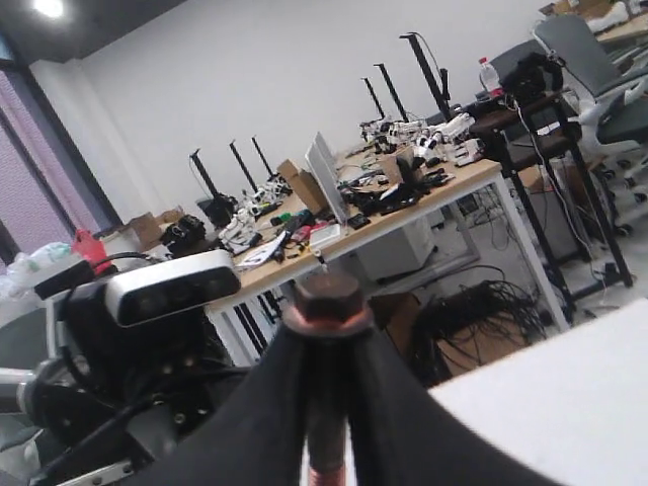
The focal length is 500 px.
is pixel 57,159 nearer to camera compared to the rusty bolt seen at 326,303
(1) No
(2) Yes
(1)
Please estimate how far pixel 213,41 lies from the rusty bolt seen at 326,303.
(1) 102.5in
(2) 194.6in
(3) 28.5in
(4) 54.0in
(2)
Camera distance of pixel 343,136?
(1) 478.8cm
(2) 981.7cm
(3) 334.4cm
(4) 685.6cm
(1)
